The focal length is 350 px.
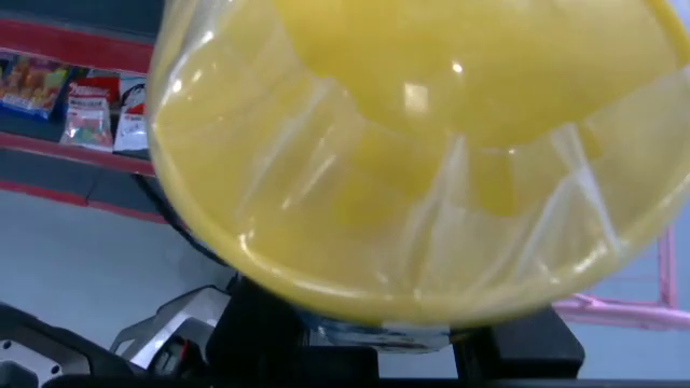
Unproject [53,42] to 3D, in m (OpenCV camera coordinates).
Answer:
(-0.327, -0.172, 0.401)

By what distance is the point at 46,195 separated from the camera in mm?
1225

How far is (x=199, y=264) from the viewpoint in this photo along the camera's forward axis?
3.905 feet

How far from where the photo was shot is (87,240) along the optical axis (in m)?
1.227

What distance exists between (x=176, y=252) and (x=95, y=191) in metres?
0.347

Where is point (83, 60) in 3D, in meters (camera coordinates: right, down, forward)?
(-0.301, -0.155, 0.411)

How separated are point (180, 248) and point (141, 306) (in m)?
0.218

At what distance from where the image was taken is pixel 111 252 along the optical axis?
3.983 ft

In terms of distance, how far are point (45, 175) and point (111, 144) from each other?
66.1cm

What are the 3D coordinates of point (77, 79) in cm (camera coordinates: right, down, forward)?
(-62.1, -27.0, 82.9)

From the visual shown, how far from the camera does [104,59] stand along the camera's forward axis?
402mm

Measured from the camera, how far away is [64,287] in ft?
3.949

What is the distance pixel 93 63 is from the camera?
409 mm

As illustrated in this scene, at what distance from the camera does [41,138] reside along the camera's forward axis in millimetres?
813

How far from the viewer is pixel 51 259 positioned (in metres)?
1.224

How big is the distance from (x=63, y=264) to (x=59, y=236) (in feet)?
0.326

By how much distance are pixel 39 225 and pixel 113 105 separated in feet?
2.538

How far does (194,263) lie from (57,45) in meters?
0.900
